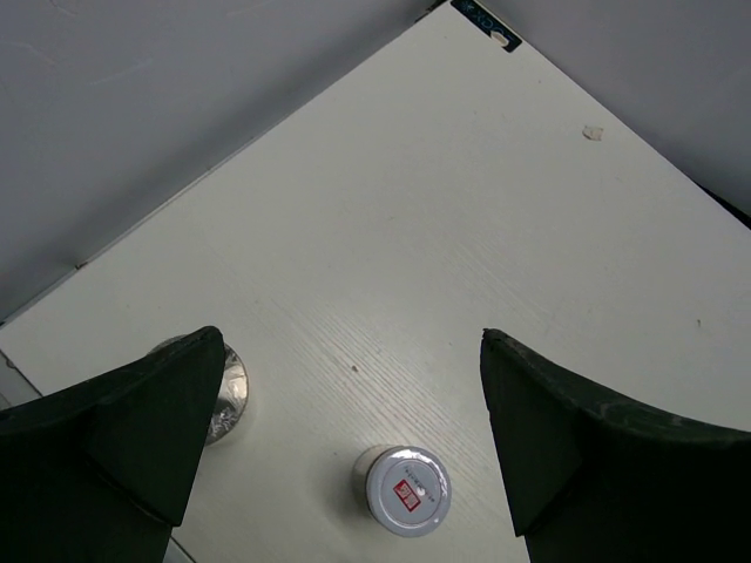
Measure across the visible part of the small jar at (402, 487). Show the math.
Real size: about 6.0 cm
Opposite edges: (402, 446), (402, 535)
Size in the image = 535 - 446 = 89 px
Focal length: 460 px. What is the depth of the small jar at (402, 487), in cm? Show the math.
Distance = focal length * real size / size in the image = 460 * 6.0 / 89 = 31.0 cm
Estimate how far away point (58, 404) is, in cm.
8.3
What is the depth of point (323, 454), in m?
0.417
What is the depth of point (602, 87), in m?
0.615
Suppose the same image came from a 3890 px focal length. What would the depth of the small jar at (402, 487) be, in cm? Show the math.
Distance = focal length * real size / size in the image = 3890 * 6.0 / 89 = 262.2 cm
